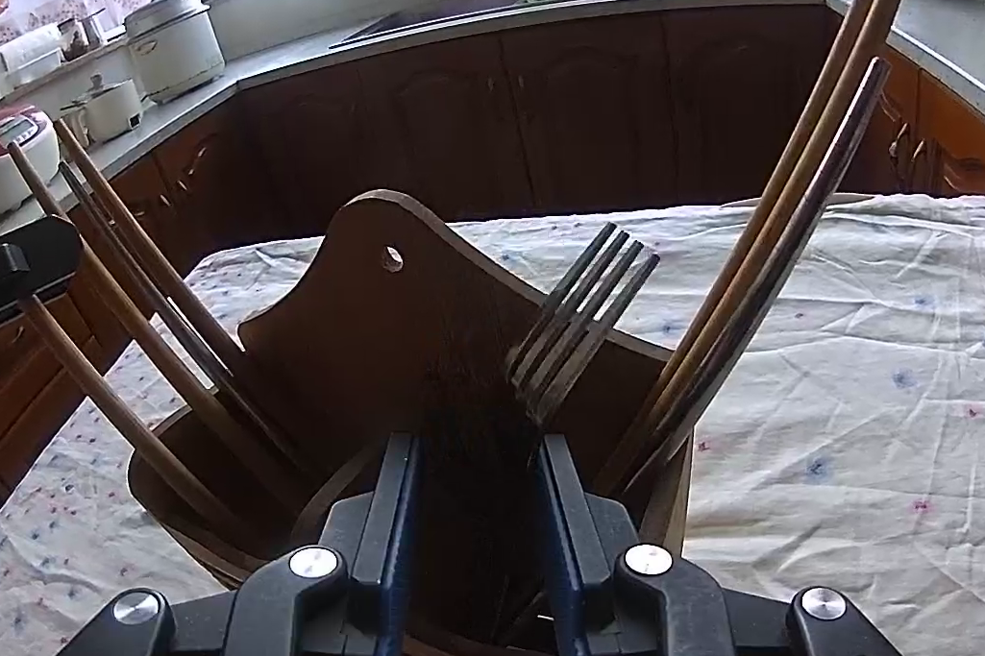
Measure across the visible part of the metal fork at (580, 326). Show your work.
Physical size ≈ 1.6 cm
Edges: (544, 302), (603, 342)
Apparent size = √((603 − 544)² + (342 − 302)²) = 71 px
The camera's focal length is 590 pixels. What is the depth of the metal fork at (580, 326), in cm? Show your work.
Distance from the camera = focal length × physical size ÷ apparent size = 590 × 1.6 ÷ 71 = 13.3 cm
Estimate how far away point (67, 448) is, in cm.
38.2
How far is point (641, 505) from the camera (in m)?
0.120
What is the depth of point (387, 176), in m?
1.473
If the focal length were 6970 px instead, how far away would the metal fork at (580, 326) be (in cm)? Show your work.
Distance from the camera = focal length × physical size ÷ apparent size = 6970 × 1.6 ÷ 71 = 157.1 cm
